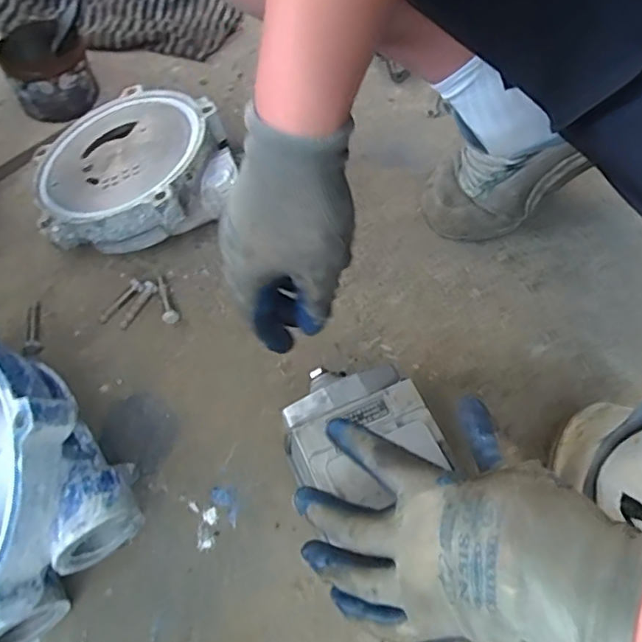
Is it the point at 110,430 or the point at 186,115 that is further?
the point at 186,115

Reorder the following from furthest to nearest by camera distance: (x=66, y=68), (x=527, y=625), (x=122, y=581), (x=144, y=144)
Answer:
(x=66, y=68) → (x=144, y=144) → (x=122, y=581) → (x=527, y=625)

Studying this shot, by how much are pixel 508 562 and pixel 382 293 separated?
370 millimetres

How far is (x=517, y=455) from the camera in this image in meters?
0.33

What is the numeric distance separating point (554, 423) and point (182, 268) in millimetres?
422

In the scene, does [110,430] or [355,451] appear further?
[110,430]

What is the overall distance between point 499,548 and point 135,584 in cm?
33.2

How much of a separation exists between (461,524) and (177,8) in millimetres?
813

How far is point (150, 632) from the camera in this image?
0.46 meters

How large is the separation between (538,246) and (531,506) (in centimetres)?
43.9

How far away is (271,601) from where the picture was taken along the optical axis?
1.543ft

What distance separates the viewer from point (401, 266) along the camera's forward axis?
0.64 metres

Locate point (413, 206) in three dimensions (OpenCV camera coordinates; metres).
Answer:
(0.113, -0.139, 0.679)

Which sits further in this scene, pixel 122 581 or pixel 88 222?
pixel 88 222

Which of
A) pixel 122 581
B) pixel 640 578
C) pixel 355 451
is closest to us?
pixel 640 578

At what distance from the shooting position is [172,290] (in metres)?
0.61

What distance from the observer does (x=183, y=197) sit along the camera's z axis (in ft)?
1.82

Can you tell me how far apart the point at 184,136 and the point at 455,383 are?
1.239 feet

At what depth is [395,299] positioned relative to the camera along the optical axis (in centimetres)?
61.4

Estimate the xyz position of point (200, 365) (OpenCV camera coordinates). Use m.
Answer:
(-0.123, 0.046, 0.569)

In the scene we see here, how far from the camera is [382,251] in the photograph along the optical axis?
25.51 inches

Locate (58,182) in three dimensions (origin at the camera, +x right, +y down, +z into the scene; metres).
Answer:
(-0.279, -0.147, 0.593)

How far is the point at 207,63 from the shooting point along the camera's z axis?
30.66 inches
